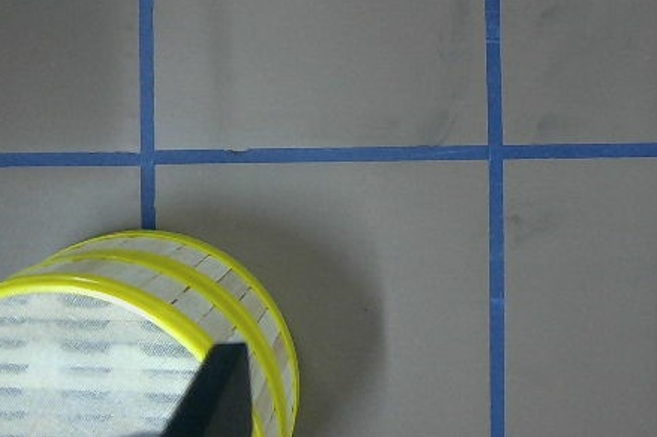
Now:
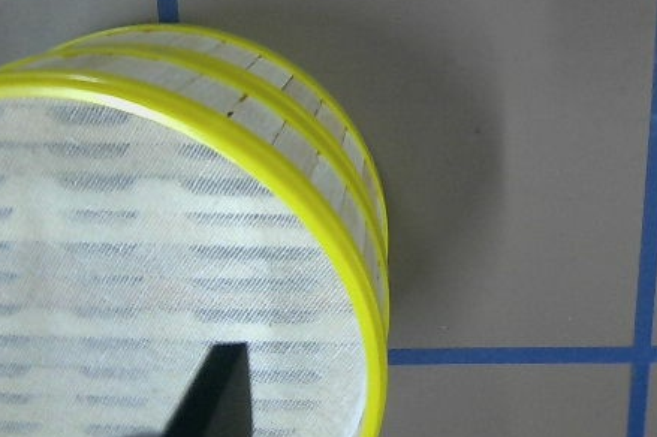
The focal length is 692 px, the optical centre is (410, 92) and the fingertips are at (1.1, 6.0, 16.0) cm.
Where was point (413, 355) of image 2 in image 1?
out of view
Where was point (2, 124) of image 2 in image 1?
[28, 306]
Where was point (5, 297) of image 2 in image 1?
[15, 429]
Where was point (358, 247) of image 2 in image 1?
[254, 394]
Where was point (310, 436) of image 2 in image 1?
out of view
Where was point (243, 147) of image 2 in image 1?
[178, 325]
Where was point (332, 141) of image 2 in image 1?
[249, 318]
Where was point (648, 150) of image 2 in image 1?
[490, 325]
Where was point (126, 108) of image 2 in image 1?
[107, 299]
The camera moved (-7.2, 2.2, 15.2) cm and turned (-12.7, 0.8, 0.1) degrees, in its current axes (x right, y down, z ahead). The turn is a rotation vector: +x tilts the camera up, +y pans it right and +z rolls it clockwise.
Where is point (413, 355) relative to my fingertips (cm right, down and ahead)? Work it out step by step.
Same point in image 1: out of view, so can't triangulate
Estimated depth ≈ 38.1 cm
Right of the camera = (x - centre x) × depth / focal length = (413 - 410) × 38.1 / 692 = 0.2 cm
Down from the camera = (y - centre y) × depth / focal length = (355 - 92) × 38.1 / 692 = 14.5 cm
From the fingertips = (right, down, depth) - fingertips = (0.2, 14.5, 38.1) - (1.1, 6.0, 16.0) = (-0.9, 8.5, 22.1) cm
Between the fingers? no
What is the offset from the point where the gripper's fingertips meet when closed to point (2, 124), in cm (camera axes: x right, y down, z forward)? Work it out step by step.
Same point in image 1: (28, 306)
Lens distortion: small
Without the rotation = (28, 306) rotated by (12.7, -0.8, -0.1) degrees = (32, 148)
Shift in x = 32 - 2 = 30 px
Pixels from centre = 32 - 410 = -378 px
Depth = (focal length × move right - pixels from centre × move ahead) / shift = (692 × (-7.2) - (-378) × 15.2) / 30 = (-4982.4 - (-5745.6)) / 30 = 763.2 / 30 = 25.4 cm
Right of the camera = (x - centre x) × depth / focal length = (2 - 410) × 25.4 / 692 = -15.0 cm
Down from the camera = (y - centre y) × depth / focal length = (124 - 92) × 25.4 / 692 = 1.2 cm
From the fingertips = (right, down, depth) - fingertips = (-15.0, 1.2, 25.4) - (1.1, 6.0, 16.0) = (-16.1, -4.8, 9.4) cm
Between the fingers? no
